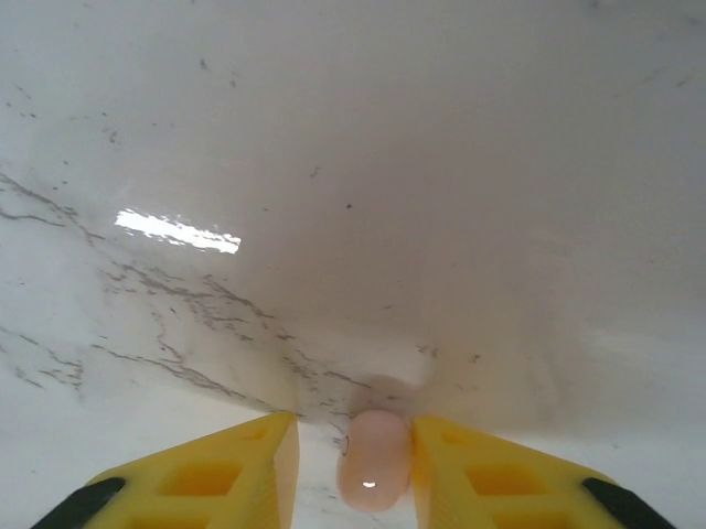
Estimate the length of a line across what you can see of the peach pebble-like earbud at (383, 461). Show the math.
Physical span ≈ 1.4 cm
Edges: (341, 457), (409, 465)
Span in pixels = √((409 - 341)² + (465 - 457)²) = 68 px
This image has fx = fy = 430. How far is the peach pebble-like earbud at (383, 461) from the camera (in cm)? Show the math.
Distance = focal length · physical span / span in pixels = 430 · 1.4 / 68 = 8.9 cm
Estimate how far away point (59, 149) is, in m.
0.07
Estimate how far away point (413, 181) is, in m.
0.07
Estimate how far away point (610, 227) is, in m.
0.07
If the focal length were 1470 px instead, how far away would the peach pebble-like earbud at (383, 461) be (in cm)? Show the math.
Distance = focal length · physical span / span in pixels = 1470 · 1.4 / 68 = 30.3 cm
